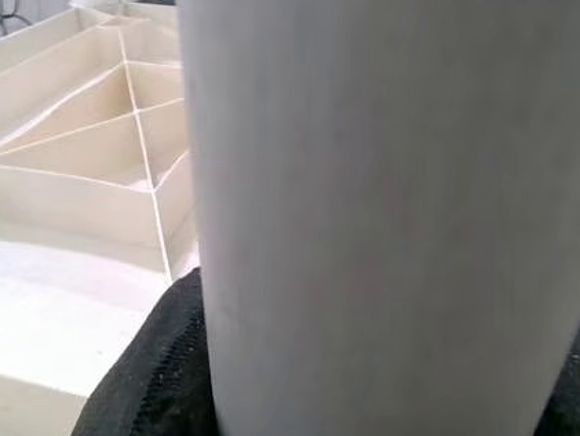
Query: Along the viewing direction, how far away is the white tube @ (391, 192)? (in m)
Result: Roughly 0.050 meters.
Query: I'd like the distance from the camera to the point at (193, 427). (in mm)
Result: About 60 millimeters from the camera.
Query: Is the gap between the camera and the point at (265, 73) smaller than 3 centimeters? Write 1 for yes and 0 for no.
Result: 0
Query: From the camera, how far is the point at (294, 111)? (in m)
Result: About 0.049 meters.
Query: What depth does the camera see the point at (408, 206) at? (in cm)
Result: It's about 5.0 centimeters away.
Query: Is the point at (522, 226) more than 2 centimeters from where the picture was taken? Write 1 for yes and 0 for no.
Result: 1
